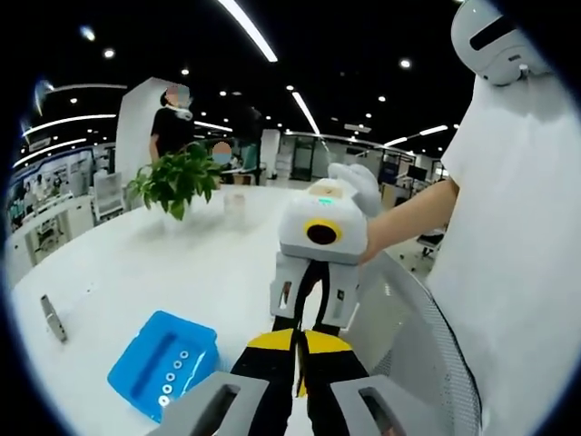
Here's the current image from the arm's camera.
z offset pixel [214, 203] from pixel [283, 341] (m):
0.96
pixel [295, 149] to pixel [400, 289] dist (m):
5.72
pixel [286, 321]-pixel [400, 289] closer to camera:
pixel [286, 321]
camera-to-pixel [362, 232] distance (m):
0.14
